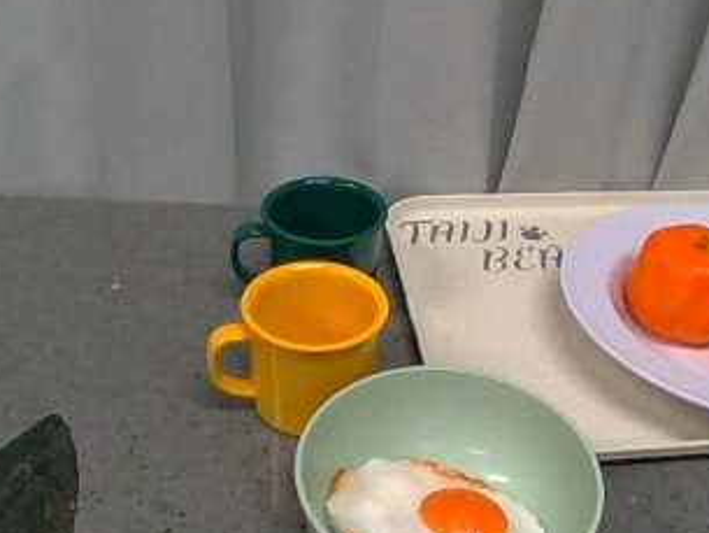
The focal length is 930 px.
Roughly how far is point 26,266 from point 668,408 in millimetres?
420

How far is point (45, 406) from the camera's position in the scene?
51.0cm

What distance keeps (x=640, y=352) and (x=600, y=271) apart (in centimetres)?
7.5

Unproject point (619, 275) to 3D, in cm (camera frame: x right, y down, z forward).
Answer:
(17.4, 0.6, 60.5)

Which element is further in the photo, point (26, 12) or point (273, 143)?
point (273, 143)

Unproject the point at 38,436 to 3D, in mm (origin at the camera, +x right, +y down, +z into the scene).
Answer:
(-31, 17, 92)

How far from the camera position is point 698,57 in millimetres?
647

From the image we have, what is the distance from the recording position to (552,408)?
0.43m

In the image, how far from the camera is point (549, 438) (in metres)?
0.43

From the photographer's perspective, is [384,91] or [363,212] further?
[384,91]

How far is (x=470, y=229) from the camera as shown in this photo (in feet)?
2.20

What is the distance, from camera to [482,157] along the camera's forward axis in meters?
0.68

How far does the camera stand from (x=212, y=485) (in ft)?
1.52

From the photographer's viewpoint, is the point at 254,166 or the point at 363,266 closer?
the point at 363,266

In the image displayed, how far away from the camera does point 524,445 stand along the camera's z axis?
444 millimetres

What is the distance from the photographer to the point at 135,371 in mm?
538

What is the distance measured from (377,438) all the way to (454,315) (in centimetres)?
15.8

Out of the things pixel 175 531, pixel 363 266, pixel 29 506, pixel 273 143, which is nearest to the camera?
pixel 29 506

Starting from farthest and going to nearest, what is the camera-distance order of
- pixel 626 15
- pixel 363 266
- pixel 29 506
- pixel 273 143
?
pixel 273 143, pixel 626 15, pixel 363 266, pixel 29 506

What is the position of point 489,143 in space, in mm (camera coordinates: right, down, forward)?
(98, -89, 675)

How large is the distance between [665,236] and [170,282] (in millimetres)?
318

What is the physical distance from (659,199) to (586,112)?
98 mm

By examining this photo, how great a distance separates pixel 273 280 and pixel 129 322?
0.13 metres
